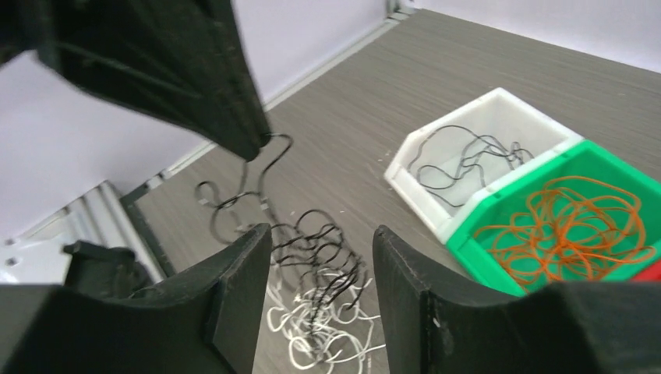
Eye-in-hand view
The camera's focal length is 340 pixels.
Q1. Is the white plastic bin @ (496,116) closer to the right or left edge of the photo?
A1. right

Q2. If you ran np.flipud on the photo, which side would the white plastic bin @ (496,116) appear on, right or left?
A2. right

